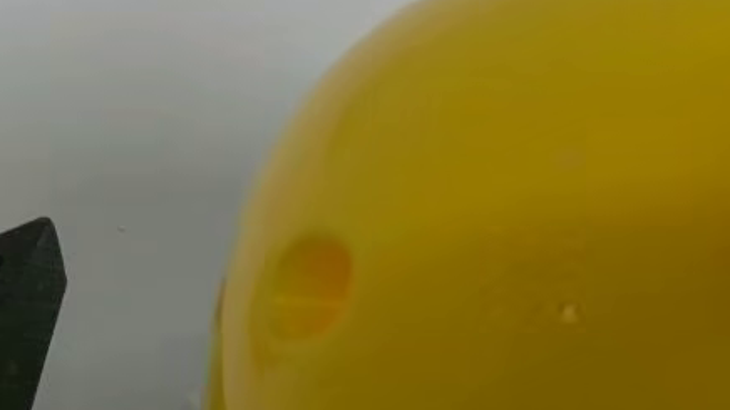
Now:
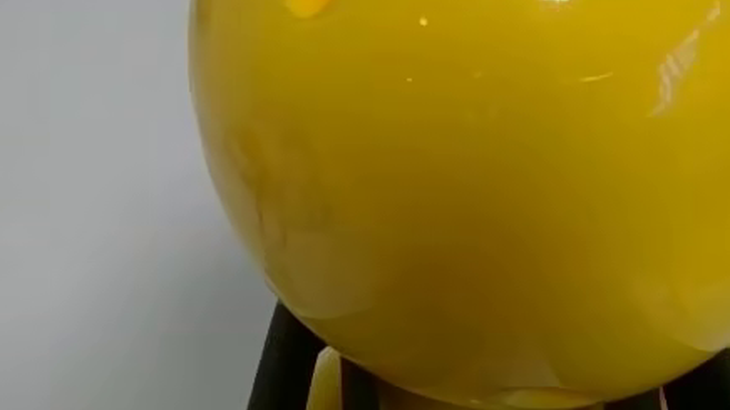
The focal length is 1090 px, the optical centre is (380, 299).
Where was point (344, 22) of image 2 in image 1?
moved
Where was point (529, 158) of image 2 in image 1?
moved
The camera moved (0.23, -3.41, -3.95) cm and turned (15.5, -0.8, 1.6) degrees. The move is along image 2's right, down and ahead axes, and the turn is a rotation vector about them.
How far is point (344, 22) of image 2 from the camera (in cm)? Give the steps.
In image 1: it moved, so can't triangulate
Depth ≈ 7.3 cm
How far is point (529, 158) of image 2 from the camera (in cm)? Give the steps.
In image 1: it moved, so can't triangulate
Depth ≈ 7.1 cm
